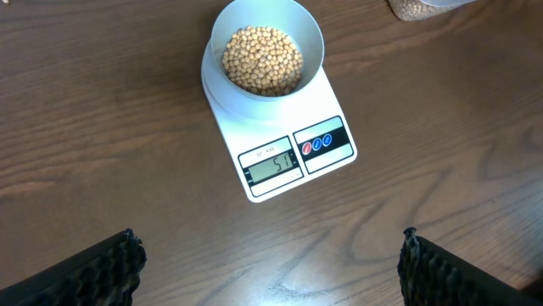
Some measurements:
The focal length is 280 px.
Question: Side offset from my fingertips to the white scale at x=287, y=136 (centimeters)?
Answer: right: 1.6 centimeters

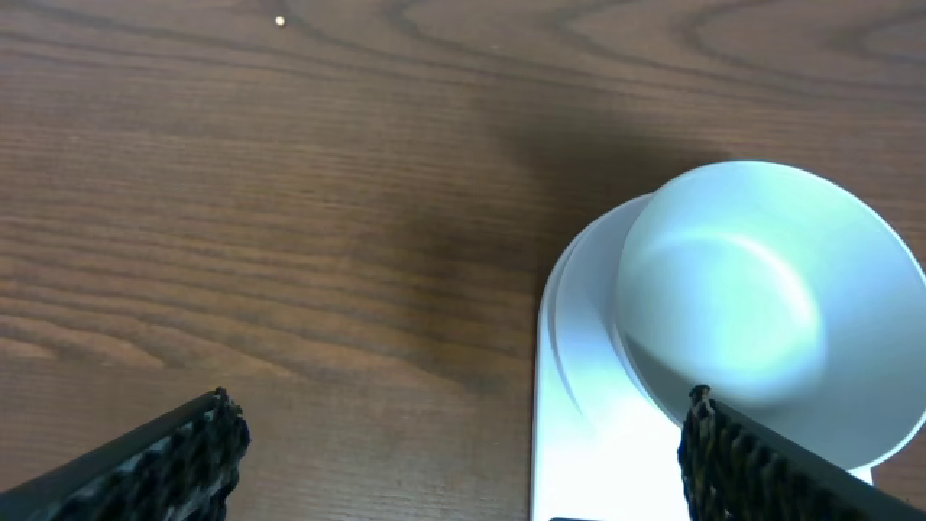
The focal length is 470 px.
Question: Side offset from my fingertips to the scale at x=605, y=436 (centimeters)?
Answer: right: 6.3 centimeters

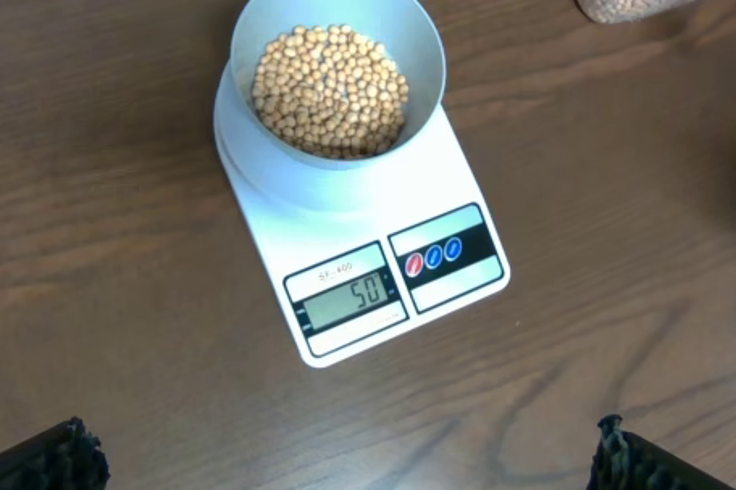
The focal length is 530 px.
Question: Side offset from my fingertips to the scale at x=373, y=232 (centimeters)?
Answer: right: 1.4 centimeters

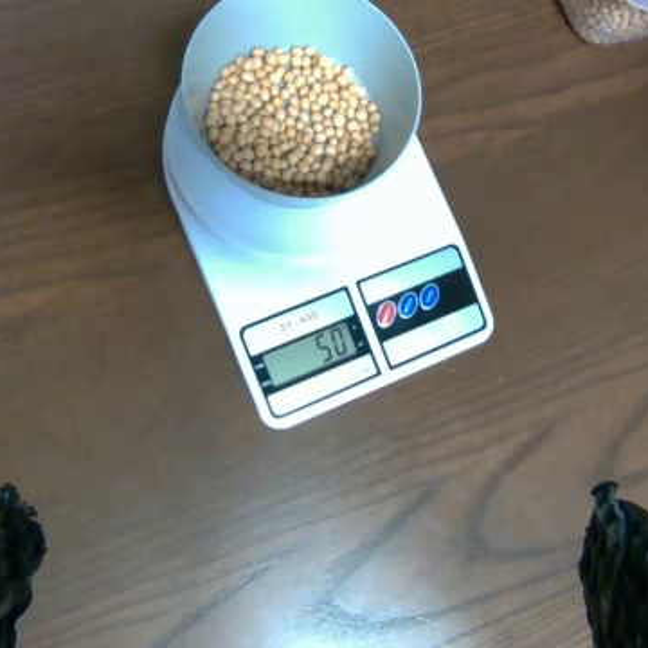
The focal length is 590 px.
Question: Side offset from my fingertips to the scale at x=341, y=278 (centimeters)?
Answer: right: 1.4 centimeters

